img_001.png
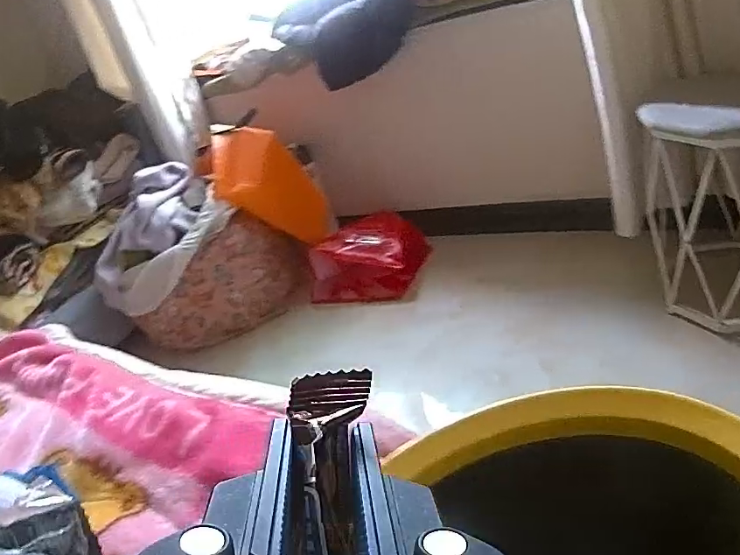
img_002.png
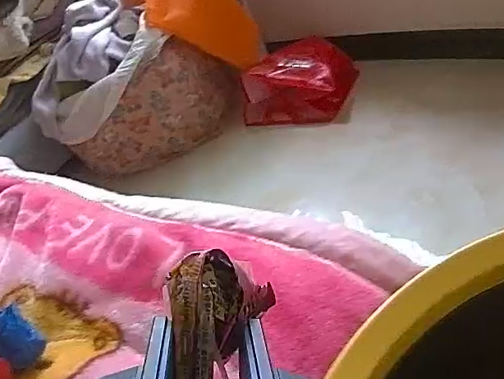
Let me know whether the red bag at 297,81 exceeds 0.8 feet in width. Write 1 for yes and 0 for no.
1
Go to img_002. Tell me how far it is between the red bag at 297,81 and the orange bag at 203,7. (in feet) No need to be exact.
1 foot
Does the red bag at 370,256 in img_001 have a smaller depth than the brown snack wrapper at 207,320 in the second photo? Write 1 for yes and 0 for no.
0
